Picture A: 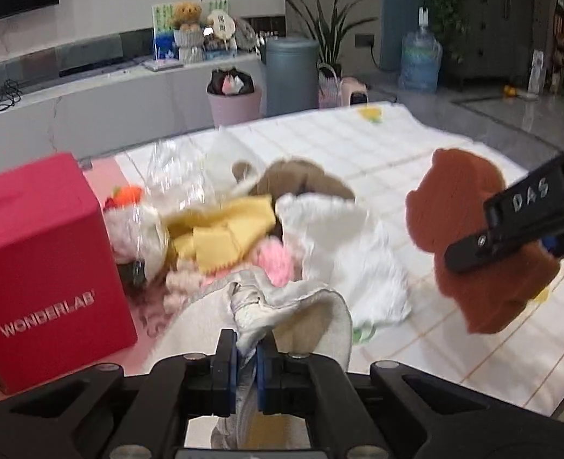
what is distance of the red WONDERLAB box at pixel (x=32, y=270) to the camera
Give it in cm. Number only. 20.1
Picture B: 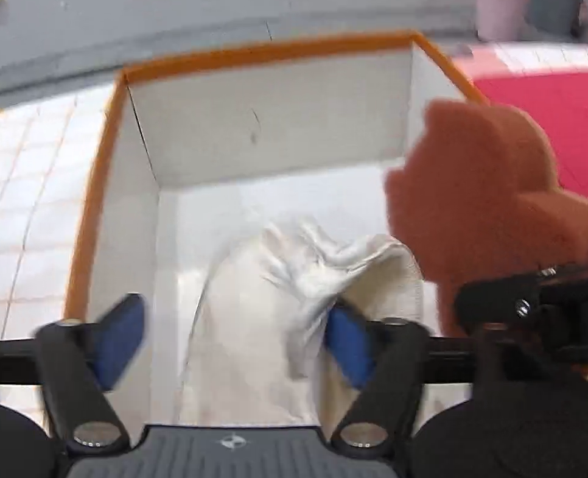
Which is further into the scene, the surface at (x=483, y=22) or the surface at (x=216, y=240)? surface at (x=483, y=22)
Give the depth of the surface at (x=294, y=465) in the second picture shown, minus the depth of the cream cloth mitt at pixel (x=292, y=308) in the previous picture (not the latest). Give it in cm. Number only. -8.1
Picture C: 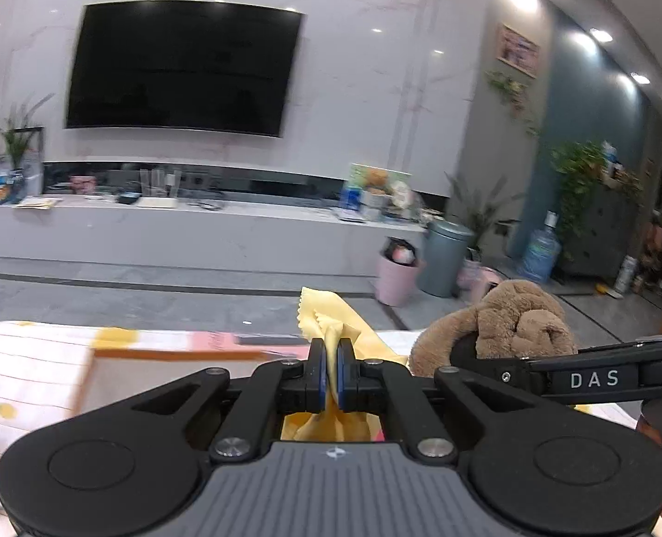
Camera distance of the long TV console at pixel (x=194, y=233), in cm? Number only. 158.0
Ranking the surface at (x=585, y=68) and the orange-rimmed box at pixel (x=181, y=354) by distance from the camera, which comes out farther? surface at (x=585, y=68)
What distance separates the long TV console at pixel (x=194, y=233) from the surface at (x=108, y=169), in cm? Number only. 66.1
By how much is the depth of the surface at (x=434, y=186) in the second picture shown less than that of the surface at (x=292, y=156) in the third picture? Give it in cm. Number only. 164.4
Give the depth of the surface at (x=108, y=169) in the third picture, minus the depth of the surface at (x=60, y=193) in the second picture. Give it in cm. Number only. 119.7
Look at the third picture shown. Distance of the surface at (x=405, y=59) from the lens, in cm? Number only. 172.4
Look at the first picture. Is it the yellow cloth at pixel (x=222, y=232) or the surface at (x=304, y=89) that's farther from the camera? surface at (x=304, y=89)
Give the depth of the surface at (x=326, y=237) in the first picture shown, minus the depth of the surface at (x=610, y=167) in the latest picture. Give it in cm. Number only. -205.6
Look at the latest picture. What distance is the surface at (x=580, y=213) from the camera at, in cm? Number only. 231.0
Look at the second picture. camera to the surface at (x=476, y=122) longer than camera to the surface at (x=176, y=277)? No.
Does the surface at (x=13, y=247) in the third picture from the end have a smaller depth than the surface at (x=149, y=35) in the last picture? Yes.
